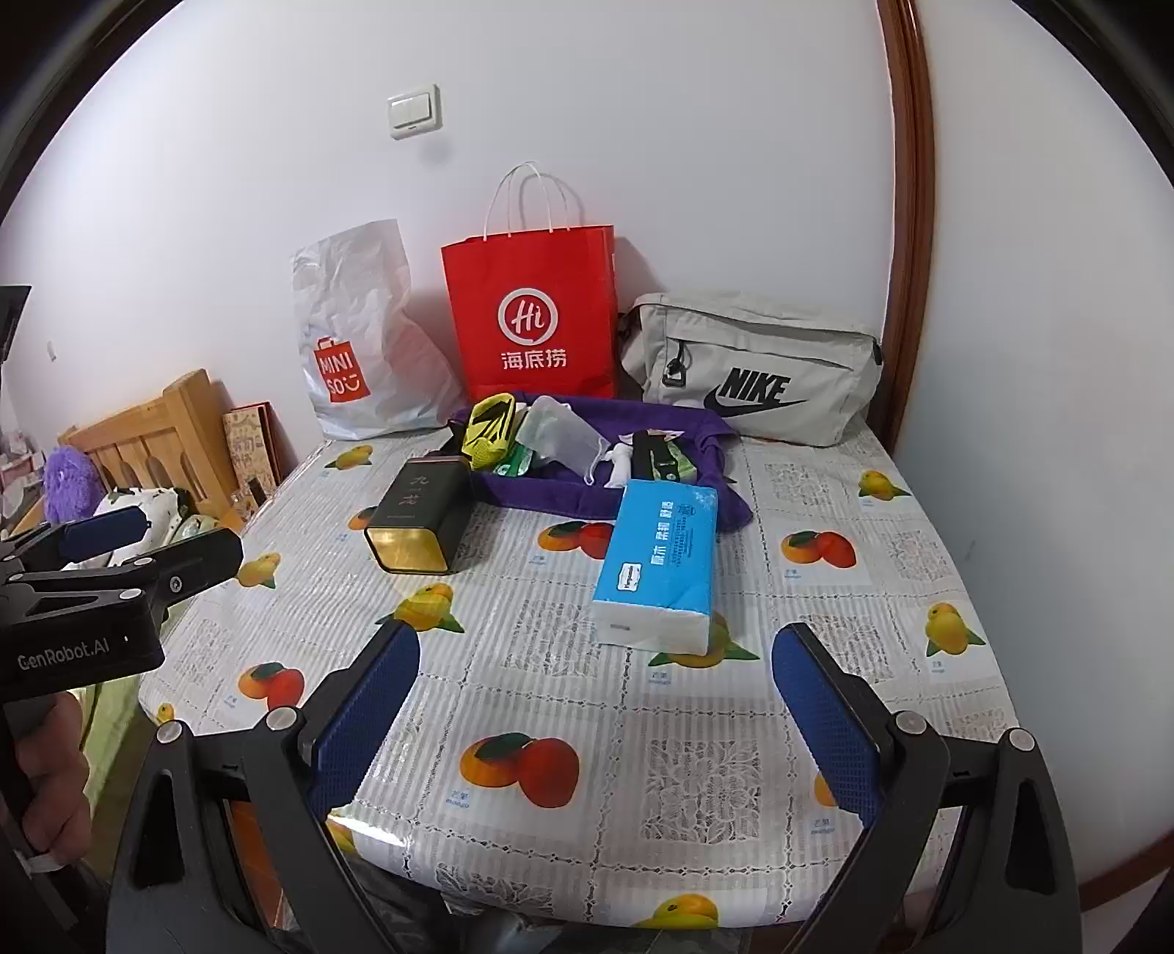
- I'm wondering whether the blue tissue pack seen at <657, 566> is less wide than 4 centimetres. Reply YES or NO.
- NO
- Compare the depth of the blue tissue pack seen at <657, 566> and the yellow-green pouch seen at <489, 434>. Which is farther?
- The farther one is the yellow-green pouch.
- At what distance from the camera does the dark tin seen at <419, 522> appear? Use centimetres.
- Somewhere near 39.4 centimetres.
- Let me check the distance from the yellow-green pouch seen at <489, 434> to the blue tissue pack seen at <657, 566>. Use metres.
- I get 0.299 metres.
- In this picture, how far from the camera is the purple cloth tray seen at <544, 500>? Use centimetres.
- That's 48.6 centimetres.
